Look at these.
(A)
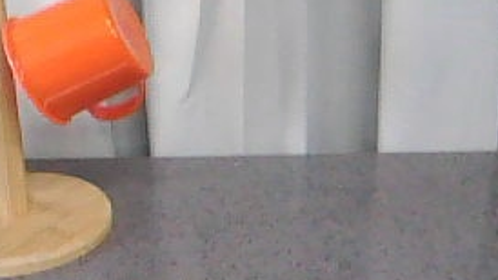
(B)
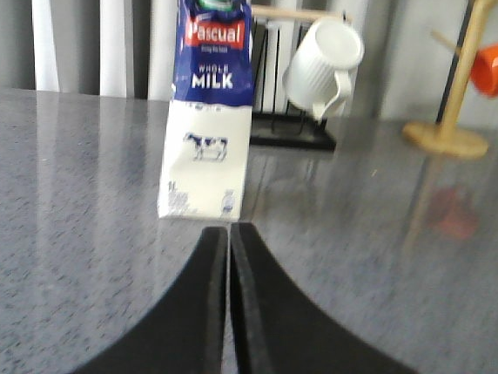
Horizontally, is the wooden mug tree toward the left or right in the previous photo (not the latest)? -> Left
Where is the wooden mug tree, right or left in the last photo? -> Right
